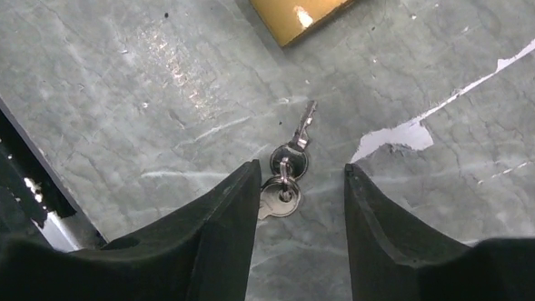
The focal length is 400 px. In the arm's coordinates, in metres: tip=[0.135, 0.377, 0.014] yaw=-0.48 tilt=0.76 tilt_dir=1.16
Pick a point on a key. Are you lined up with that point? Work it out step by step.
Key: at (280, 201)
Going straight down, the gripper lands at: (300, 169)
Error right in the picture ≈ -0.009 m
Error up in the picture ≈ -0.014 m
Picture right, in the arm's axes = (cos(yaw), sin(yaw)) = (cos(-0.48), sin(-0.48)) = (0.887, -0.462)
Picture up, in the arm's axes = (-sin(yaw), cos(yaw)) = (0.462, 0.887)
Move = error right · picture right + error up · picture up = -0.009 · (0.887, -0.462) + (-0.014) · (0.462, 0.887) = (-0.014, -0.008) m
New position = tip + move = (0.135, 0.377) + (-0.014, -0.008) = (0.121, 0.369) m
Length of the move = √((-0.014)² + (-0.008)²) = 0.016 m
Lined up (within 0.02 m)? 0.016 < 0.02, so yes
